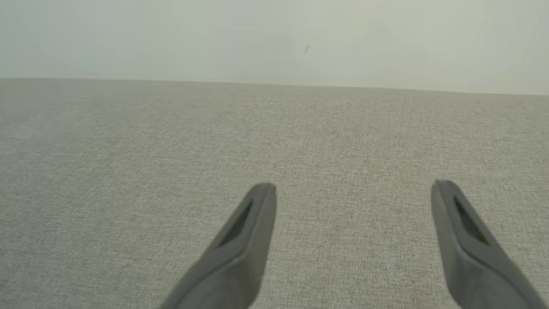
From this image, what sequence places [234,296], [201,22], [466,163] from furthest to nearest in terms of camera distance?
[201,22]
[466,163]
[234,296]

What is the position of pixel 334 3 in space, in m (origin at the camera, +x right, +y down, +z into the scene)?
(0.095, -0.239, 0.619)

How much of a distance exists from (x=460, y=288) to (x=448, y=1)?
60.2cm

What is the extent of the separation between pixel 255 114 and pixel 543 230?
29.1 cm

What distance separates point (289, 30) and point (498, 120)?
40.0cm

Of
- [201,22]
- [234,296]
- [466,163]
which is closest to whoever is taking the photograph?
[234,296]

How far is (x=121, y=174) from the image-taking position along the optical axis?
0.34 meters

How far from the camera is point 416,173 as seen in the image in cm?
29.1

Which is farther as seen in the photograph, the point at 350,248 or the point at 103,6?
the point at 103,6

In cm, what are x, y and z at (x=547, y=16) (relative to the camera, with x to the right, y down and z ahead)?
(41.8, -22.0, 52.7)

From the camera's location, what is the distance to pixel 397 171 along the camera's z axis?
29.6 centimetres

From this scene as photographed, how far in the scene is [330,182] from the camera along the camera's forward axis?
29.6 centimetres

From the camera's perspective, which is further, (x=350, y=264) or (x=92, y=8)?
(x=92, y=8)

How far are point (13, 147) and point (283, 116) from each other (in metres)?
0.24

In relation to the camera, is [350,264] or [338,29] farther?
[338,29]

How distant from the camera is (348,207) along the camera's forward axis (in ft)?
0.88

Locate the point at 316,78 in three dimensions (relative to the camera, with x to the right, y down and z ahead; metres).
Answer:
(0.075, -0.134, 0.686)

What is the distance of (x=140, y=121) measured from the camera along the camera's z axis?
422 mm

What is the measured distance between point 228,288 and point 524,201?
250 millimetres

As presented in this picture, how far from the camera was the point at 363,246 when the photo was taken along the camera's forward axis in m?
0.24

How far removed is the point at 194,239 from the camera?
0.874 ft

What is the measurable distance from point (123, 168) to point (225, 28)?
414 millimetres

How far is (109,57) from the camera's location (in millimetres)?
781
